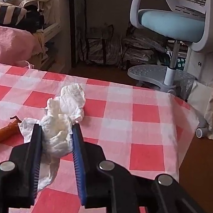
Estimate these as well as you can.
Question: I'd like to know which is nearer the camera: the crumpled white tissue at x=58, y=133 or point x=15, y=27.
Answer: The crumpled white tissue at x=58, y=133

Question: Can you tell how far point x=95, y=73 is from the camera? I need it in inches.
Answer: ~54.8 inches

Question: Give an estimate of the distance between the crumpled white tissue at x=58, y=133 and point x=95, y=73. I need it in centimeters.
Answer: ~130.9 centimeters

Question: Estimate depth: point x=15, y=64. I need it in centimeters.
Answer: ~57.8 centimeters

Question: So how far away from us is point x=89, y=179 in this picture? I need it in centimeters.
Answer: ~7.5 centimeters

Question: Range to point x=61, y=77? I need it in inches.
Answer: ~18.1 inches

